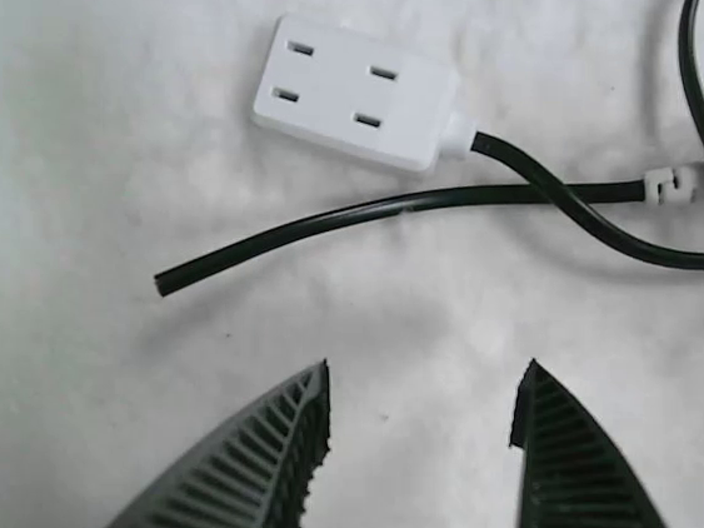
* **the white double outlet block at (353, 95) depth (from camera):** 13.9 cm.
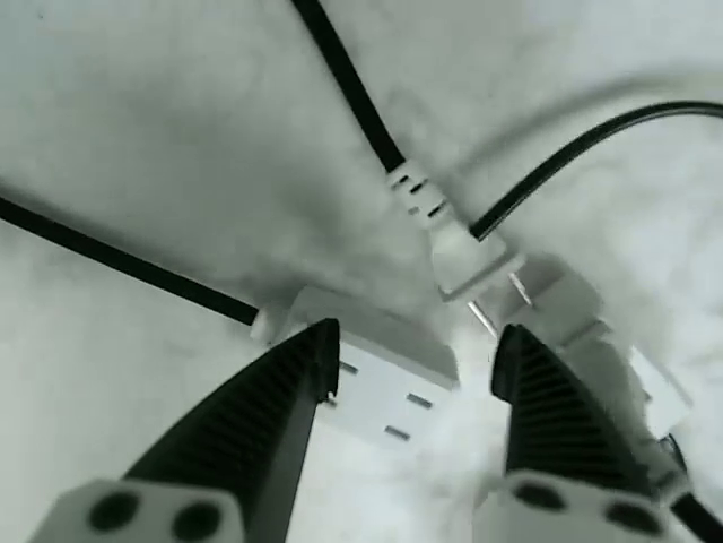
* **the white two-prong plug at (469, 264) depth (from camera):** 13.2 cm.
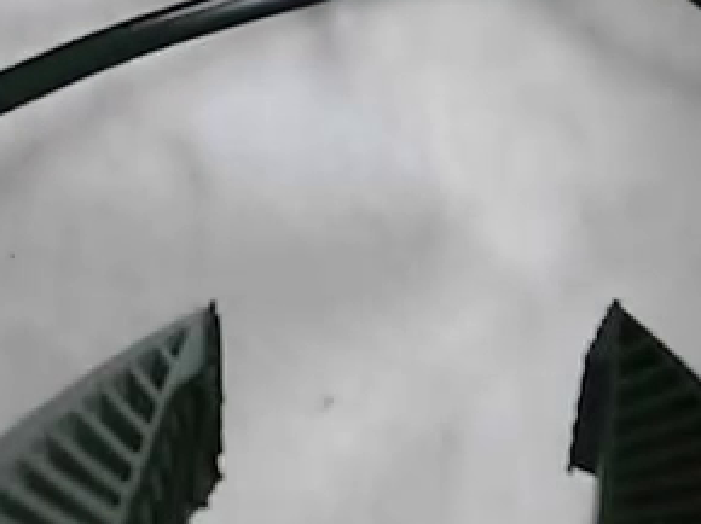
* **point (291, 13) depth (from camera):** 15.0 cm.
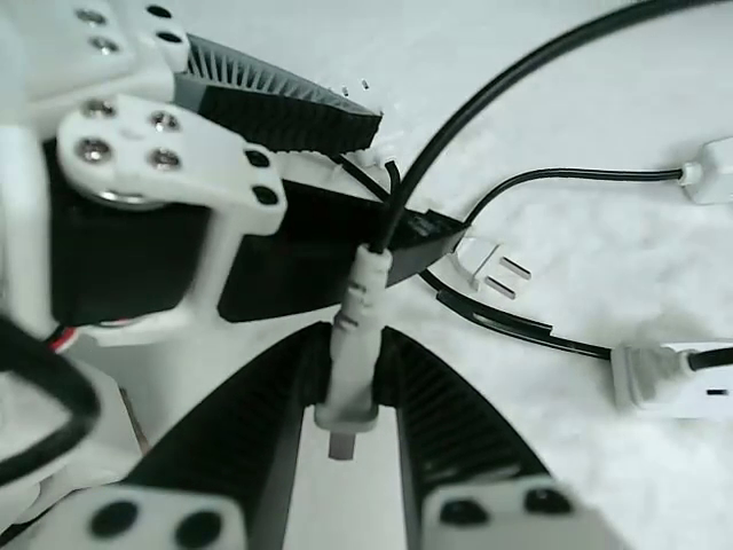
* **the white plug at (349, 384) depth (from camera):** 12.3 cm.
